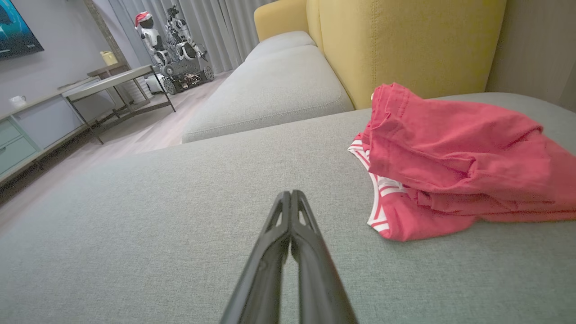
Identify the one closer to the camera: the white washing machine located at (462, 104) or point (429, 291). not visible
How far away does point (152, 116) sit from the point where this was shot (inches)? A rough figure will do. 92 inches
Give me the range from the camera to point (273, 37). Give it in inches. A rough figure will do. 95 inches
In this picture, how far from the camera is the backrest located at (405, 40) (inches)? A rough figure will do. 19 inches
